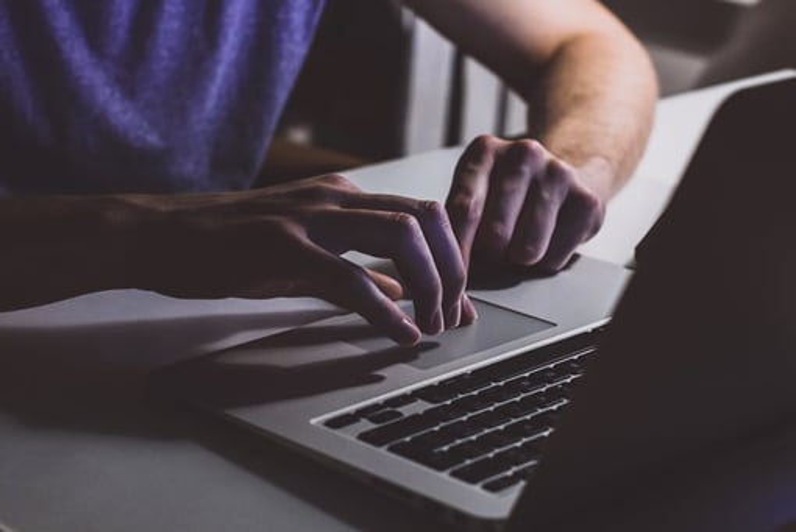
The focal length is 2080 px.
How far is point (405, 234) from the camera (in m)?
1.304
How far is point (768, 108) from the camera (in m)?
0.920
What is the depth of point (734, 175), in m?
0.929
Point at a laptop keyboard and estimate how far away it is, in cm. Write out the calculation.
Pixel: (478, 415)
Edge pixels: (325, 425), (581, 375)
Size in the image = √((581 - 325)² + (425 - 375)²) = 261 px
Actual size ≈ 14.5 cm
Depth = focal length · actual size / size in the image = 2080 · 14.5 / 261 = 115.6 cm
